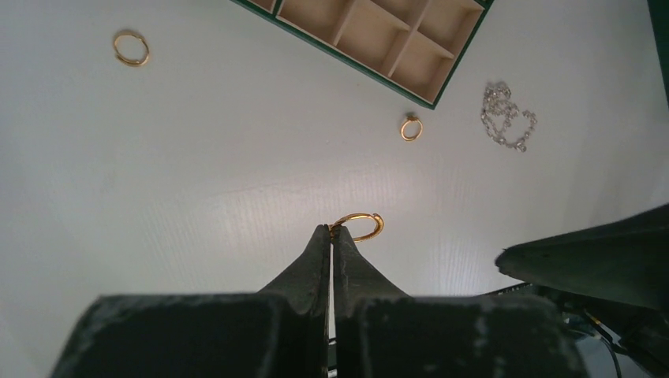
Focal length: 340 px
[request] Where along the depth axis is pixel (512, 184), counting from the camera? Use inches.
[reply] 14.8
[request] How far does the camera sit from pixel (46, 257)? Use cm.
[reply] 27.4
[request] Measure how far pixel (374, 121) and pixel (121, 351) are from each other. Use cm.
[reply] 28.8
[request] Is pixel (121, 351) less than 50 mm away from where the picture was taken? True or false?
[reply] True.
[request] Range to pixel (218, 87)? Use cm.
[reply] 25.9
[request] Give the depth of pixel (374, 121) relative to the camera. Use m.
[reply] 0.303
